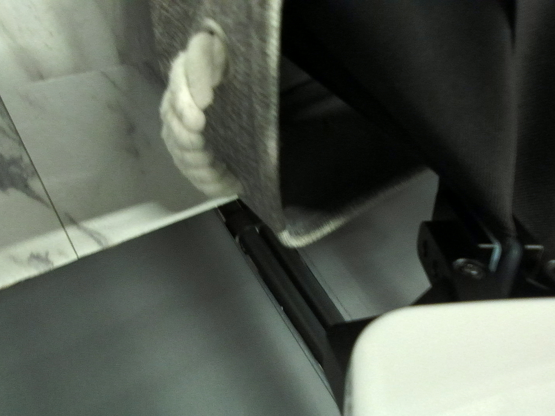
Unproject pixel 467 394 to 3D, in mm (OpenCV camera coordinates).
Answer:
(30, 29, 62)

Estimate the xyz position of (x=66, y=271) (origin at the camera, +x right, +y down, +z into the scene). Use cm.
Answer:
(-17.4, 5.3, 34.6)

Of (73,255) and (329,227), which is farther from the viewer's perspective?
(73,255)

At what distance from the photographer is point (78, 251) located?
325mm

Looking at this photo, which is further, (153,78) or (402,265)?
(402,265)

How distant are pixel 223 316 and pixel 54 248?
138mm

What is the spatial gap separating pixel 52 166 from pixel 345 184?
0.186 m

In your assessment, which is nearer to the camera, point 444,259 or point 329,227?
point 444,259

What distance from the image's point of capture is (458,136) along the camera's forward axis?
0.116 m

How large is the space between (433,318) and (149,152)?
0.253m

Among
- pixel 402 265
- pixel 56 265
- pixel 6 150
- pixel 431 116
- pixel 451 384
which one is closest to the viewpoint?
pixel 451 384

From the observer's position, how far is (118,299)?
0.339 metres

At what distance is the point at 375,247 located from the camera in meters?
0.408

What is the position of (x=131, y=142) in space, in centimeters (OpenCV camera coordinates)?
(-9.7, -4.4, 27.7)

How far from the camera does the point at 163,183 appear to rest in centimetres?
32.0

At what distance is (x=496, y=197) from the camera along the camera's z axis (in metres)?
0.121

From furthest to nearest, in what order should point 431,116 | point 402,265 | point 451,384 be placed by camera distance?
point 402,265
point 431,116
point 451,384

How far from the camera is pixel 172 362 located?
31.6 centimetres

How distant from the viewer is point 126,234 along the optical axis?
1.113 ft

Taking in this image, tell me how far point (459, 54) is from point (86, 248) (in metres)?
0.303

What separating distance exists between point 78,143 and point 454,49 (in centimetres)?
22.6

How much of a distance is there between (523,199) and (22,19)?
9.06 inches

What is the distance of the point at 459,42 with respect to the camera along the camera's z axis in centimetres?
11.0
